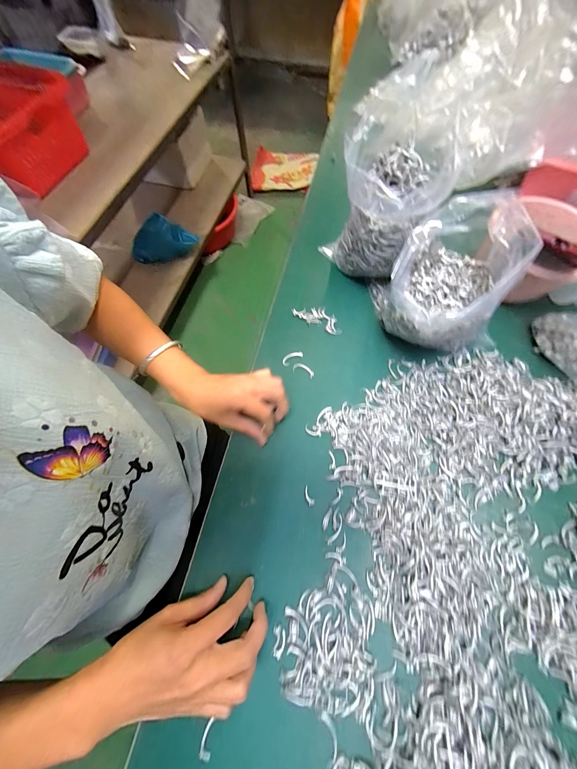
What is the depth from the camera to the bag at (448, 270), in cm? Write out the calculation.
Edge pixels: (513, 191), (404, 340)
Real size across the line of sight ≈ 23.5 cm
Size in pixels = √((513 - 404)² + (340 - 191)²) = 185 px
Focal length ≈ 250 px
Distance = focal length × real size / size in pixels = 250 × 23.5 / 185 = 31.8 cm
